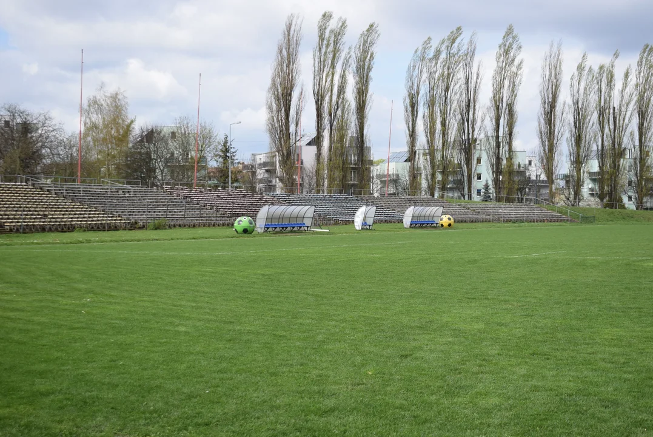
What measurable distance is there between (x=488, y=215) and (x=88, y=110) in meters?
40.6

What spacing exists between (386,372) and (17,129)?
182 feet

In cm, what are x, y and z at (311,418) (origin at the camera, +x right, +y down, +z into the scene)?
(-12, 160, 461)

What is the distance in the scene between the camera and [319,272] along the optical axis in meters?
13.6

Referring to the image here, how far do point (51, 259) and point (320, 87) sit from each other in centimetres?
4428

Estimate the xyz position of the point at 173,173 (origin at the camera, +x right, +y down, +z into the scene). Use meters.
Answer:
(-17.40, -5.13, 65.38)

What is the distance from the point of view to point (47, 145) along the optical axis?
177ft

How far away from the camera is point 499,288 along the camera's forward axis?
1127 cm

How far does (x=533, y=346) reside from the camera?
22.4 feet

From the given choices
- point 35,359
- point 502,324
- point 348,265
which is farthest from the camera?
point 348,265

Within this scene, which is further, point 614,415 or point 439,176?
point 439,176

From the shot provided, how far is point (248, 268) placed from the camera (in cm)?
1444

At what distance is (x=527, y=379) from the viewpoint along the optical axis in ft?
18.4

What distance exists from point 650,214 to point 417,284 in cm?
5805

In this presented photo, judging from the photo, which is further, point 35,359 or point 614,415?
point 35,359

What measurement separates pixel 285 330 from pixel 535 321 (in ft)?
11.7

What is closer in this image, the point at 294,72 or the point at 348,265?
the point at 348,265

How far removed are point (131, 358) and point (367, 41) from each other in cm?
5613

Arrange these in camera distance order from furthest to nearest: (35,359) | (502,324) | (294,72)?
(294,72), (502,324), (35,359)

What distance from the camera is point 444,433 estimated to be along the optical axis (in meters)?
4.32

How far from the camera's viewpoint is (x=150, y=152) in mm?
62656

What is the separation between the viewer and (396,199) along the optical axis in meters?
56.4

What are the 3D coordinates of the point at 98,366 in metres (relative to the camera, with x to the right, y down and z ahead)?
(-2.33, 1.51, 5.89)
